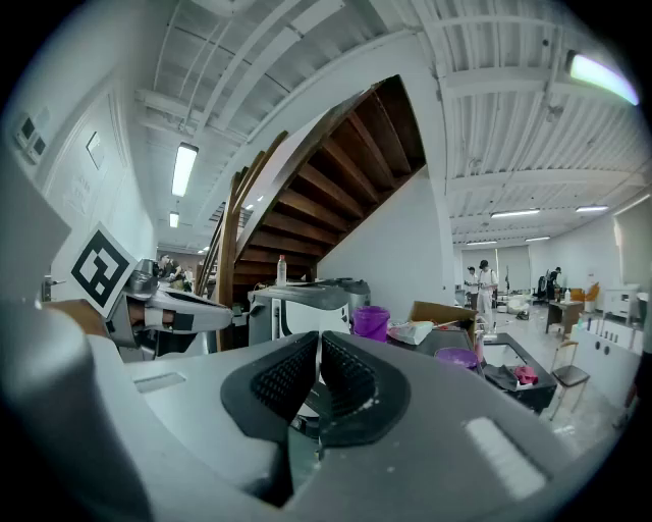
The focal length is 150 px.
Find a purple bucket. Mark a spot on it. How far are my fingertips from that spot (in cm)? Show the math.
Where the fingertips would meet: at (313, 329), depth ≈ 10.7 cm
Purple bucket: at (372, 321), depth ≈ 57.4 cm
Ahead = object depth − fingertip depth = 57.4 − 10.7 = 46.7 cm
Right of the fingertips ≈ 20.2 cm
Down from the fingertips ≈ 20.7 cm
Distance = √(ahead² + right² + down²) = √(46.7² + 20.2² + 20.7²) = 54.9 cm
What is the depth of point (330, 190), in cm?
139.2
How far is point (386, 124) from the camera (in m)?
0.995
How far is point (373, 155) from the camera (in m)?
1.219
